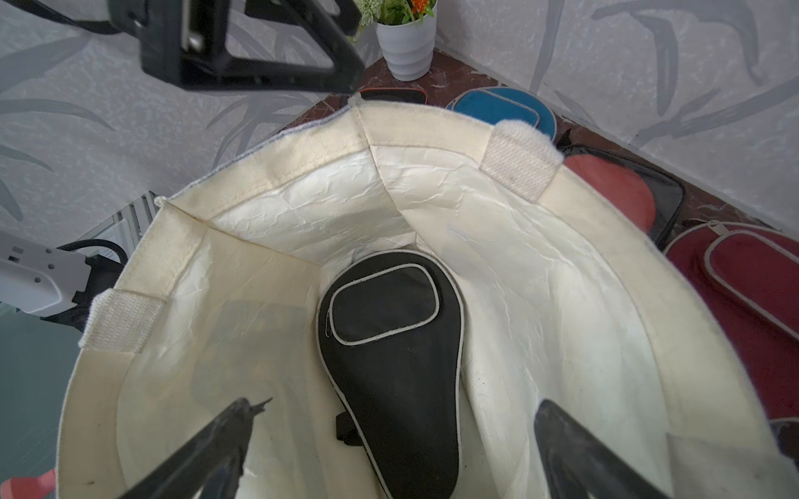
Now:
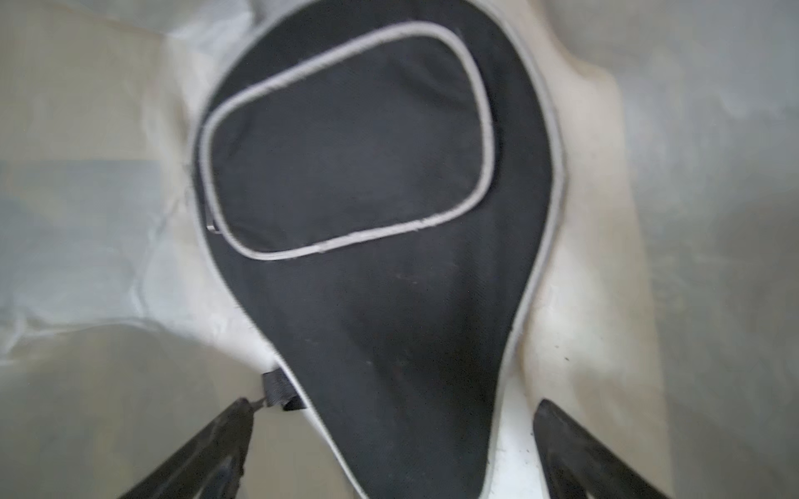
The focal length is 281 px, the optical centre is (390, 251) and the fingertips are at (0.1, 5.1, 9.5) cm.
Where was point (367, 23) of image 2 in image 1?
[394, 263]
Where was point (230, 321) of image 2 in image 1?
[321, 386]
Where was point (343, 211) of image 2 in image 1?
[383, 323]
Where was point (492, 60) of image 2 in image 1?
[435, 273]
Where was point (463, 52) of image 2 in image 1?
[425, 270]
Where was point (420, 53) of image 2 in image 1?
[411, 270]
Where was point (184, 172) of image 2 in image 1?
[315, 312]
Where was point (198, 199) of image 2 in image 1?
[319, 323]
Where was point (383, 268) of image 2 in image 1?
[400, 346]
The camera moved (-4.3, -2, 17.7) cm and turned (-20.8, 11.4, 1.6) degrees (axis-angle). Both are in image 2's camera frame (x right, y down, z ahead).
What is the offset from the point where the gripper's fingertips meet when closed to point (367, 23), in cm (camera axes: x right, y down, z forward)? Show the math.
In image 1: (394, 263)
Lens distortion: small, but non-square pixels can throw off triangulation
Depth ≈ 13.7 cm
Right of the camera ≈ -1.1 cm
Down from the camera ≈ -10.4 cm
From the fingertips = (right, down, depth) - fingertips = (-1.1, -10.4, 13.7) - (0.1, 5.1, 9.5) = (-1.2, -15.5, 4.2) cm
Would the fingertips close on that exact spot? no
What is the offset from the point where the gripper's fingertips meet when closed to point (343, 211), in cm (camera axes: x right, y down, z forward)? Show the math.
In image 1: (383, 323)
Lens distortion: small, but non-square pixels can throw off triangulation
Depth ≈ 15.2 cm
Right of the camera ≈ -2.5 cm
Down from the camera ≈ -2.0 cm
From the fingertips = (right, down, depth) - fingertips = (-2.5, -2.0, 15.2) - (0.1, 5.1, 9.5) = (-2.6, -7.1, 5.7) cm
Would the fingertips close on that exact spot? no
